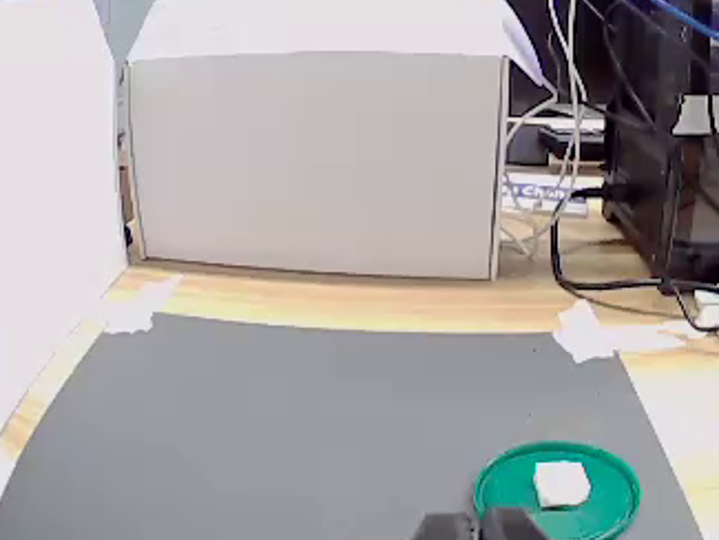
depth of the point at x=436, y=89
Options: 46.2 centimetres | 22.8 centimetres
46.2 centimetres
Depth check: which is nearer the camera, the point at x=12, y=153 or the point at x=264, y=220?
Options: the point at x=12, y=153 | the point at x=264, y=220
the point at x=12, y=153
So how far away from us is the point at x=414, y=284 in this picture?
Options: 31.4 centimetres | 53.1 centimetres
53.1 centimetres
Guess how far the point at x=304, y=428 is from the lens.
Options: 67.5 centimetres | 18.6 centimetres | 35.4 centimetres | 128.6 centimetres
35.4 centimetres
Find the depth of the point at x=69, y=421.
Options: 33.4 centimetres | 15.8 centimetres
33.4 centimetres
What's the length of the vector from the point at x=98, y=348 to the point at x=264, y=220?
Options: 39.2 centimetres | 10.4 centimetres | 5.4 centimetres | 20.2 centimetres
20.2 centimetres
